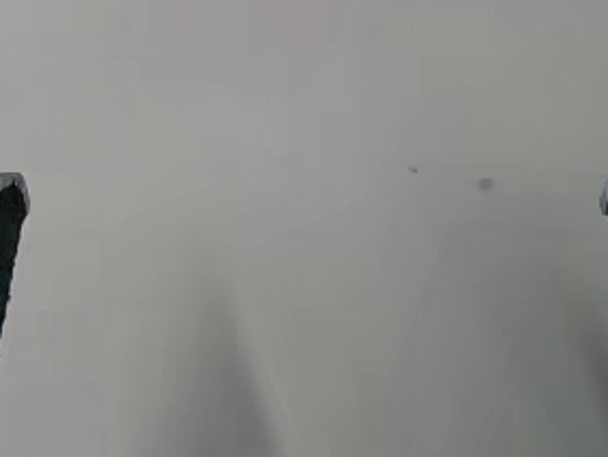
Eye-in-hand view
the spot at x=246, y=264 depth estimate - 0.19m
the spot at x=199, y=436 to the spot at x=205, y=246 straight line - 0.04m
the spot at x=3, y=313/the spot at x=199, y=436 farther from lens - The spot at x=199, y=436
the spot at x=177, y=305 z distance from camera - 0.18m
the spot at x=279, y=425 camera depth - 0.17m
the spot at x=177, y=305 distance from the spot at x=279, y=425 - 0.03m
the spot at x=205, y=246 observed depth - 0.19m
